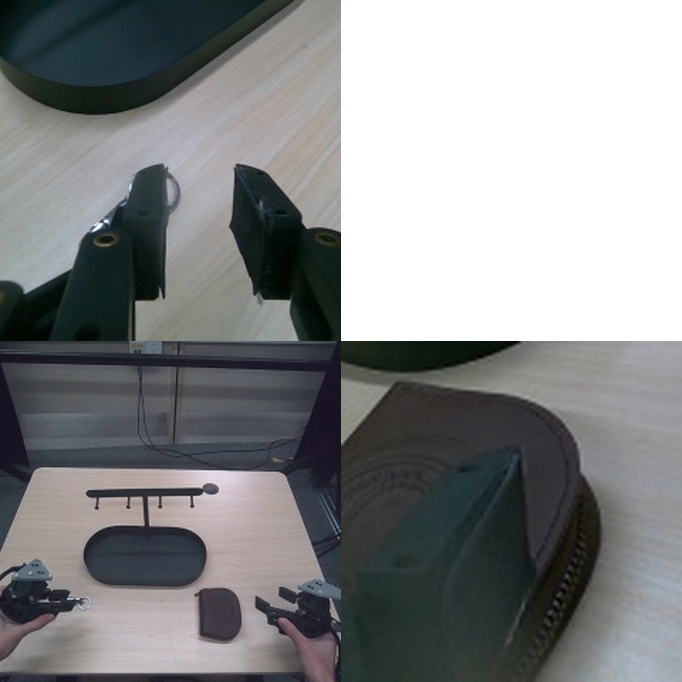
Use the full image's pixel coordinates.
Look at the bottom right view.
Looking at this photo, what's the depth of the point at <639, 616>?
169 millimeters

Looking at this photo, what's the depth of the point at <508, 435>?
181 millimeters

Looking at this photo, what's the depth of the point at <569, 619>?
176 millimeters

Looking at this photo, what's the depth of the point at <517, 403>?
186 millimeters

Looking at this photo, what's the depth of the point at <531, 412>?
182 millimeters

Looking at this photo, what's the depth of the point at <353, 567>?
175 millimeters

